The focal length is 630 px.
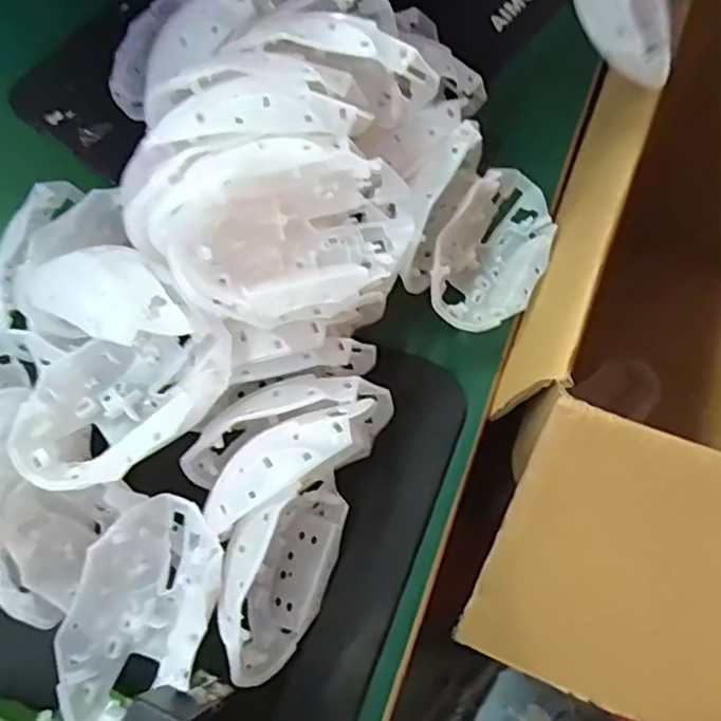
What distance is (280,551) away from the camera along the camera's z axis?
1.171ft

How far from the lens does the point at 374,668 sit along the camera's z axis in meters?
0.348

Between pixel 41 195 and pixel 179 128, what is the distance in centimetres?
13.8

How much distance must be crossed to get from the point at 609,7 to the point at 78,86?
417mm

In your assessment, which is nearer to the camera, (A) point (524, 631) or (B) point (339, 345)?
(B) point (339, 345)

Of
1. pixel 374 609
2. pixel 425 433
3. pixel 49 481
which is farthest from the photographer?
pixel 425 433

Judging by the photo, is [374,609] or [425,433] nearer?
[374,609]

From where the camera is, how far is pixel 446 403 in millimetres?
400

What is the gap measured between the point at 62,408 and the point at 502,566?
10.08 inches

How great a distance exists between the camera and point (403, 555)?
36.5 centimetres

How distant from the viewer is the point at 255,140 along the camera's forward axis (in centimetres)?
30.1

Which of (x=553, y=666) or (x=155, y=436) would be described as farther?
(x=553, y=666)

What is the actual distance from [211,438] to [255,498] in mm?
48

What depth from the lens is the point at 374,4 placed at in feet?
1.189

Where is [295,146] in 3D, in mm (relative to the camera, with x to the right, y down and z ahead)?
(-31, -102, 301)

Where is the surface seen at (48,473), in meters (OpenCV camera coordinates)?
(-0.153, 0.055, 0.309)

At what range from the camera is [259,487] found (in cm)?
30.9

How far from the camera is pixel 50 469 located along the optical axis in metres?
0.312

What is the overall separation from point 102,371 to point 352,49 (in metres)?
0.210

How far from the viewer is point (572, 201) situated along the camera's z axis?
1.343ft

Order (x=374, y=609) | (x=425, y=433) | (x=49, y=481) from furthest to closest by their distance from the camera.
(x=425, y=433), (x=374, y=609), (x=49, y=481)

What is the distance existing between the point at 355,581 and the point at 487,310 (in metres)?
0.181

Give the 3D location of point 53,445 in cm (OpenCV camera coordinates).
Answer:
(-15.7, 4.4, 32.4)
